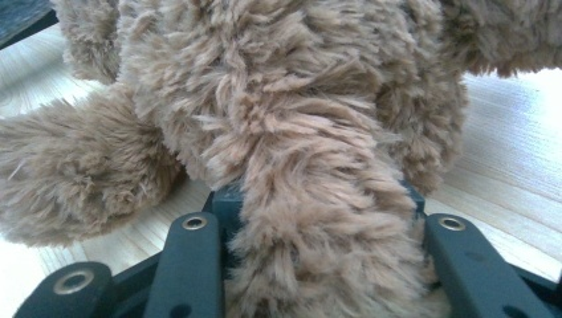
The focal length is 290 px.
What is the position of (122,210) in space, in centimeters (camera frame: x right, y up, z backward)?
(-6.3, -2.0, -11.4)

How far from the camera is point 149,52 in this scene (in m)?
0.082

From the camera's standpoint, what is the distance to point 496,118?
154mm

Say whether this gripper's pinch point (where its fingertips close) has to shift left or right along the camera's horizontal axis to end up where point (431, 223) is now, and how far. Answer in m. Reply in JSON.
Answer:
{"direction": "right", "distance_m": 0.029}

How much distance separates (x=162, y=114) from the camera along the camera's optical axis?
8.8 cm

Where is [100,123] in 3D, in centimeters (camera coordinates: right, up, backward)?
(-6.6, 1.3, -10.4)

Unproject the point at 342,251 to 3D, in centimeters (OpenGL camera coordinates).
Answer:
(1.4, -2.1, -6.5)

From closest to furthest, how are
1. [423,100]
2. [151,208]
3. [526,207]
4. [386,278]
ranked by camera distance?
[386,278], [423,100], [526,207], [151,208]

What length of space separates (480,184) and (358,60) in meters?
0.100

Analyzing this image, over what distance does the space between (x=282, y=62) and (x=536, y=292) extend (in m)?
0.076

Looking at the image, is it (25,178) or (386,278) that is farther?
(25,178)

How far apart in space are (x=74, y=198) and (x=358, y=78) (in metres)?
0.098

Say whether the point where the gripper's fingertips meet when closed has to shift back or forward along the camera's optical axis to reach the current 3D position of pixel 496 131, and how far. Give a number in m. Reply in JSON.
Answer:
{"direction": "forward", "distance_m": 0.035}

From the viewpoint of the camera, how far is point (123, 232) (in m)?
0.147

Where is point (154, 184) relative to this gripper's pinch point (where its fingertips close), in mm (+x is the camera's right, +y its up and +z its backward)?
(-65, -5, -16)

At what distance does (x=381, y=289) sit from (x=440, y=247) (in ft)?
0.054

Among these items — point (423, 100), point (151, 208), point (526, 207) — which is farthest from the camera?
point (151, 208)

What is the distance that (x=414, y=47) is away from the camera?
76 mm

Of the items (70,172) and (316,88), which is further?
(70,172)

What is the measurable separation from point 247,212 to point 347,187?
2.5 cm

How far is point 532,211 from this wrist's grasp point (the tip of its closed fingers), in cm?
9.7

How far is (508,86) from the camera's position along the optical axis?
167mm

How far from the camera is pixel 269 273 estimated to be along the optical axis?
6.5 cm

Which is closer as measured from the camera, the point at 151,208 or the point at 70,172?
the point at 70,172

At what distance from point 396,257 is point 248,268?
3.4 cm

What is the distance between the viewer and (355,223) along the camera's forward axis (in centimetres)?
6.6

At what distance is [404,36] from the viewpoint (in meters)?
0.074
